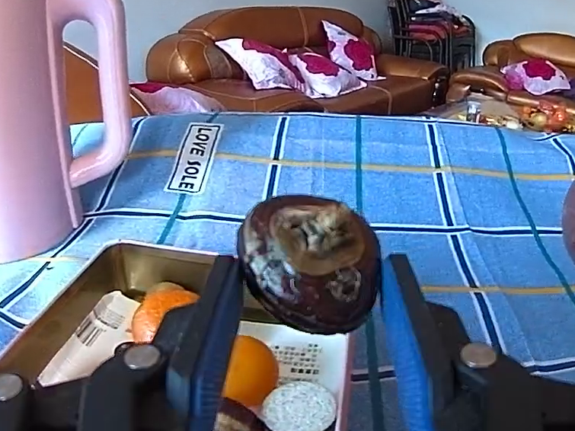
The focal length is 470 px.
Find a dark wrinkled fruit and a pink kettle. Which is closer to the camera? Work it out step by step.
Dark wrinkled fruit: pixel (308, 256), depth ≈ 11.2 cm
Pink kettle: pixel (4, 180), depth ≈ 28.9 cm
Depths: 11.2 < 28.9
Closer to the camera: dark wrinkled fruit
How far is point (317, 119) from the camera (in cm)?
48.9
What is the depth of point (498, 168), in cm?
44.1
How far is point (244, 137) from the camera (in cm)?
46.1
